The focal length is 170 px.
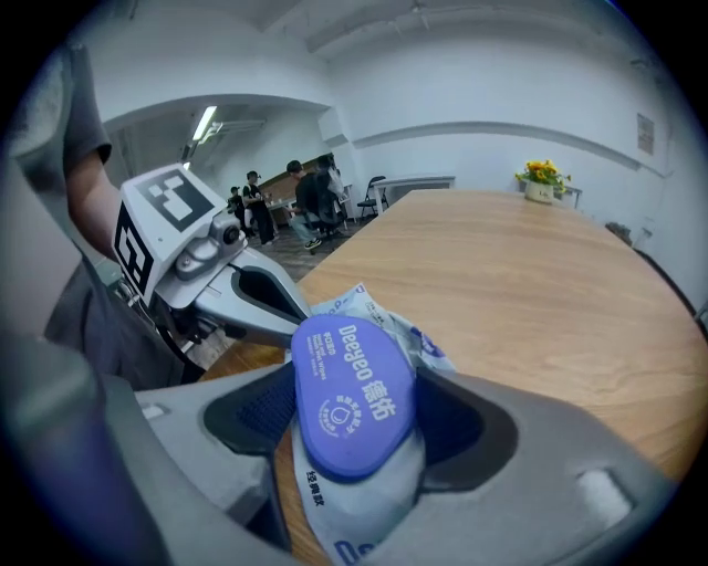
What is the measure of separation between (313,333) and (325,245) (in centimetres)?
248.0

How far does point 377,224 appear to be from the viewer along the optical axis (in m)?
0.412

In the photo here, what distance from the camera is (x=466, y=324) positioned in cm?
13.5

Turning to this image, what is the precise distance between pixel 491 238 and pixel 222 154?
691.4 centimetres

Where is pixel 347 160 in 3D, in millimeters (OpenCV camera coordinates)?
(-162, -2162, 2528)

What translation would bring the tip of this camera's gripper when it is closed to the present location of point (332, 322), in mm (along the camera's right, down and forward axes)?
(-10, -27, 5)

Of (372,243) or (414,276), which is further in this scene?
(372,243)

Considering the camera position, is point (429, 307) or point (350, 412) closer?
point (350, 412)

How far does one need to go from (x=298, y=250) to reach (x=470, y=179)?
288.2 centimetres

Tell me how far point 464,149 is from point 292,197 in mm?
3614

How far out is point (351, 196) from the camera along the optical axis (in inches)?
115.39

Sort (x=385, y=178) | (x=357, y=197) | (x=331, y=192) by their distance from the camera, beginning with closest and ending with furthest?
(x=331, y=192) → (x=385, y=178) → (x=357, y=197)

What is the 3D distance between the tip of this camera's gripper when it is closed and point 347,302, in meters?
0.061

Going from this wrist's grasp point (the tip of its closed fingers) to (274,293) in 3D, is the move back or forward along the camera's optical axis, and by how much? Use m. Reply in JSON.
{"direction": "forward", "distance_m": 0.053}

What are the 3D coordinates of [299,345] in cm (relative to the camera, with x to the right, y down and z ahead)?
(-3.8, 4.0, 10.2)

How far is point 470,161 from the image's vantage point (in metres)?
1.779

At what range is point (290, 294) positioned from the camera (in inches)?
6.17

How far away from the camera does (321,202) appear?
191.6cm

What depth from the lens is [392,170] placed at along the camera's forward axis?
2.416 m

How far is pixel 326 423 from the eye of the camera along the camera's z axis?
2.66 inches

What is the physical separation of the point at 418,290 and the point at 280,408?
0.562 feet

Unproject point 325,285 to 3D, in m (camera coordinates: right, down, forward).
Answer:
(-0.044, 0.002, 0.233)

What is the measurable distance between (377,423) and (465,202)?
2.108 feet

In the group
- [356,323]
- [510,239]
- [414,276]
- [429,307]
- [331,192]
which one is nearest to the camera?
[356,323]

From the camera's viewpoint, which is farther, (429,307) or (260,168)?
(260,168)

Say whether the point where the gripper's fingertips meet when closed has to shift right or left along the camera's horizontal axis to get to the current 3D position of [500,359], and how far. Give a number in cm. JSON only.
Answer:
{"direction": "right", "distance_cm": 11.9}

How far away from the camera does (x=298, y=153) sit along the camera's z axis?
2.808 m
